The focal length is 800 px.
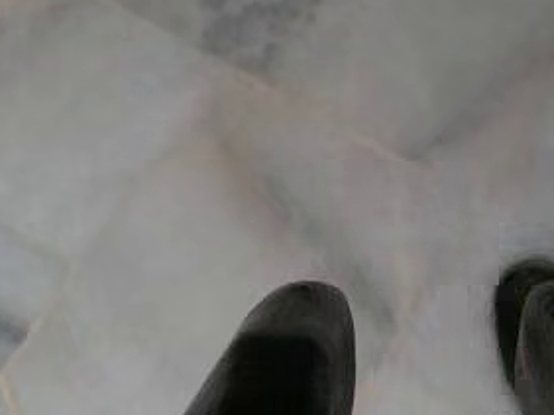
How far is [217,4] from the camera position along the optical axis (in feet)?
2.411

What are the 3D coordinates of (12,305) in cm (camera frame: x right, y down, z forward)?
(-24.3, 9.3, 77.5)

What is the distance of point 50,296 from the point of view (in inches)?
30.08

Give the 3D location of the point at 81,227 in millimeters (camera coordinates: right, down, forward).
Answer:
(-176, 19, 758)

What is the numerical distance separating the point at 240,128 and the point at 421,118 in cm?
16.0

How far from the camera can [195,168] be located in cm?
72.9

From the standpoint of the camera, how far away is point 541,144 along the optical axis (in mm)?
642

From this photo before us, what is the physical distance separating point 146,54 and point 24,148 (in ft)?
0.482

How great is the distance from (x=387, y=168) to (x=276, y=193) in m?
0.101

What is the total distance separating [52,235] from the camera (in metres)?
0.767

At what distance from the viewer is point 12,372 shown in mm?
771

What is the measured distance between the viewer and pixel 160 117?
743mm

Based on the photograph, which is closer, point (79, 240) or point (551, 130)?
point (551, 130)

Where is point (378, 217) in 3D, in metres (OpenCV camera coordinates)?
(0.087, 0.009, 0.676)

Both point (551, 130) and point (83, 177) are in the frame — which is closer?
point (551, 130)

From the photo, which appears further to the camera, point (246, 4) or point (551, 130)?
point (246, 4)

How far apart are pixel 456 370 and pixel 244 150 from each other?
10.44 inches

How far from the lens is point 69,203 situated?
76.4cm

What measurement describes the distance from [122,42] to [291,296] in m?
0.697

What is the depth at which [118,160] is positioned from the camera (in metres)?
0.752

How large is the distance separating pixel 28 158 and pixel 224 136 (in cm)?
19.3
